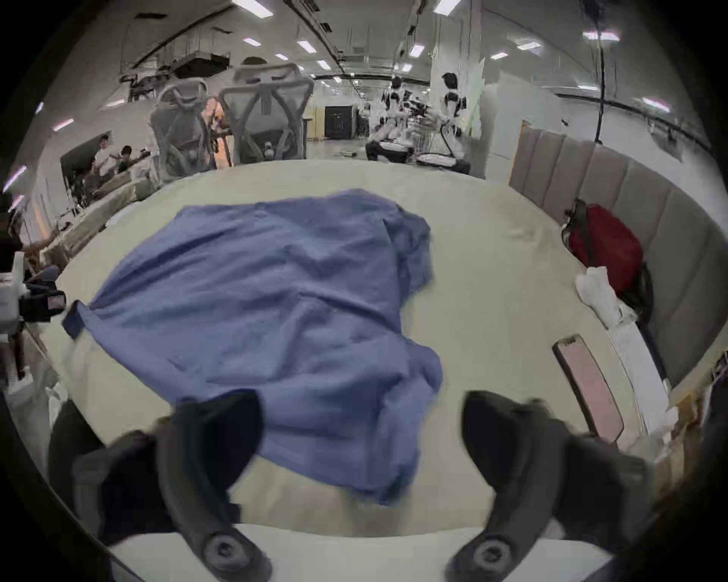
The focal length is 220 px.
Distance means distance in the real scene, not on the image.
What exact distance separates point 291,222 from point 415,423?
359 mm

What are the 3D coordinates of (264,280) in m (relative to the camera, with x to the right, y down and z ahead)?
(-0.121, -0.013, 0.246)

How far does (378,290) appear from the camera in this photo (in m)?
0.227

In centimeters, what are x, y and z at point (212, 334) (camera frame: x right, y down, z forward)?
(-16.0, 4.6, 19.0)

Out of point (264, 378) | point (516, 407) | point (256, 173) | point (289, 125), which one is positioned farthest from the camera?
point (289, 125)

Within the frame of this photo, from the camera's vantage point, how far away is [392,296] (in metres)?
0.223

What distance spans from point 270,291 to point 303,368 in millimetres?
106

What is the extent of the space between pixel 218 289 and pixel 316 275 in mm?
130

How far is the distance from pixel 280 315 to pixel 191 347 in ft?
0.355

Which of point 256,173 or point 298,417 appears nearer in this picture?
point 298,417

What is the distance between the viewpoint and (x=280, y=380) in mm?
162

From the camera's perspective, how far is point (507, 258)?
0.339 m

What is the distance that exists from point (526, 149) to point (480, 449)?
1167 mm

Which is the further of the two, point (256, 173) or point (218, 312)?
point (256, 173)

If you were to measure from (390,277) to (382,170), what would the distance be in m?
0.679

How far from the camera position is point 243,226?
0.357 m

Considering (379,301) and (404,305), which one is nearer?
(379,301)

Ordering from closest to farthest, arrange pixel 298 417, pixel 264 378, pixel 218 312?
pixel 298 417 → pixel 264 378 → pixel 218 312

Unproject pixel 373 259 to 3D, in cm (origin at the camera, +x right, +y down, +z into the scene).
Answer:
(1.1, -3.8, 25.6)

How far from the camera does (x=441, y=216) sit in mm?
441

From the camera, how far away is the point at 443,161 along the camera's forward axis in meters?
2.308

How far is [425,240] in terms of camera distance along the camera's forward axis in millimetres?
333

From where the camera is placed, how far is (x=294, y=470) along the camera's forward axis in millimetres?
117
